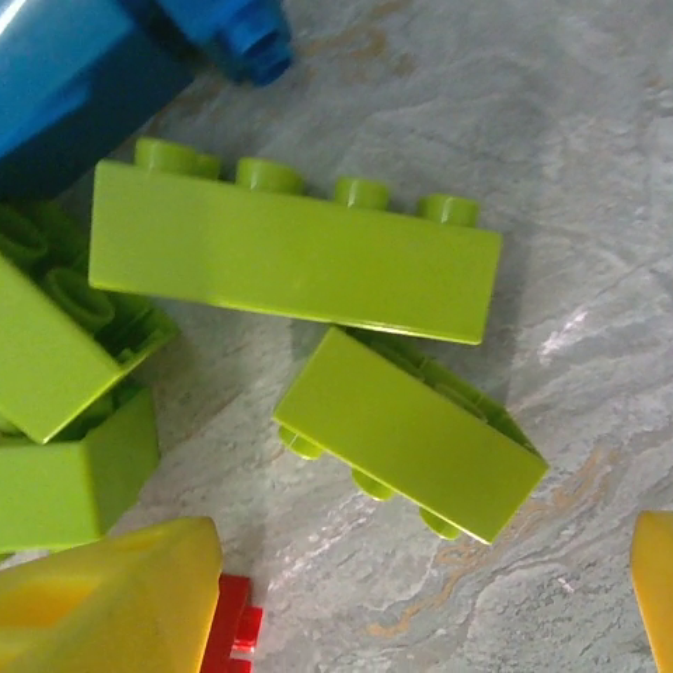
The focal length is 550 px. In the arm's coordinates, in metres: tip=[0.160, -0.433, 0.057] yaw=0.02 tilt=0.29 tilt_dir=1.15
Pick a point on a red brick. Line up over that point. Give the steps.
Red brick: at (236, 634)
Going straight down, the gripper lands at: (415, 514)
Offset right in the image: about -0.039 m
Offset up in the image: about -0.037 m
Image right, in the arm's axes = (cos(yaw), sin(yaw)) = (cos(0.02), sin(0.02)) = (1.000, 0.020)
Image up, in the arm's axes = (-sin(yaw), cos(yaw)) = (-0.020, 1.000)
Move = offset right * image right + offset up * image up = -0.039 * (1.000, 0.020) + (-0.037) * (-0.020, 1.000) = (-0.038, -0.038) m
Goal = tip + move = (0.160, -0.433) + (-0.038, -0.038) = (0.122, -0.471) m
Length of the move = sqrt((-0.038)^2 + (-0.038)^2) = 0.054 m
Lined up to begin with (within 0.02 m)? 0.054 >= 0.02, so no
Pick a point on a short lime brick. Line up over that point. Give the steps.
Short lime brick: at (408, 449)
Going straight down, the gripper lands at: (415, 514)
Offset right in the image: about -0.001 m
Offset up in the image: about 0.013 m
Image right, in the arm's axes = (cos(yaw), sin(yaw)) = (cos(0.02), sin(0.02)) = (1.000, 0.020)
Image up, in the arm's axes = (-sin(yaw), cos(yaw)) = (-0.020, 1.000)
Move = offset right * image right + offset up * image up = -0.001 * (1.000, 0.020) + 0.013 * (-0.020, 1.000) = (-0.001, 0.013) m
Goal = tip + move = (0.160, -0.433) + (-0.001, 0.013) = (0.159, -0.420) m
Length of the move = sqrt((-0.001)^2 + 0.013^2) = 0.013 m
Lined up to begin with (within 0.02 m)? 0.013 < 0.02, so yes
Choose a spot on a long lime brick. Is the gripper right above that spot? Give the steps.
Long lime brick: at (296, 260)
Going straight down, the gripper lands at: (415, 514)
Offset right in the image: about -0.019 m
Offset up in the image: about 0.047 m
Image right, in the arm's axes = (cos(yaw), sin(yaw)) = (cos(0.02), sin(0.02)) = (1.000, 0.020)
Image up, in the arm's axes = (-sin(yaw), cos(yaw)) = (-0.020, 1.000)
Move = offset right * image right + offset up * image up = -0.019 * (1.000, 0.020) + 0.047 * (-0.020, 1.000) = (-0.020, 0.047) m
Goal = tip + move = (0.160, -0.433) + (-0.020, 0.047) = (0.140, -0.386) m
Length of the move = sqrt((-0.020)^2 + 0.047^2) = 0.051 m
Lined up (within 0.02 m)? 0.051 >= 0.02, so no
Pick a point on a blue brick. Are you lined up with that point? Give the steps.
Blue brick: at (58, 84)
Going straight down, the gripper lands at: (415, 514)
Offset right in the image: about -0.052 m
Offset up in the image: about 0.073 m
Image right, in the arm's axes = (cos(yaw), sin(yaw)) = (cos(0.02), sin(0.02)) = (1.000, 0.020)
Image up, in the arm's axes = (-sin(yaw), cos(yaw)) = (-0.020, 1.000)
Move = offset right * image right + offset up * image up = -0.052 * (1.000, 0.020) + 0.073 * (-0.020, 1.000) = (-0.053, 0.072) m
Goal = tip + move = (0.160, -0.433) + (-0.053, 0.072) = (0.107, -0.361) m
Length of the move = sqrt((-0.053)^2 + 0.072^2) = 0.089 m
Lined up (within 0.02 m)? 0.089 >= 0.02, so no
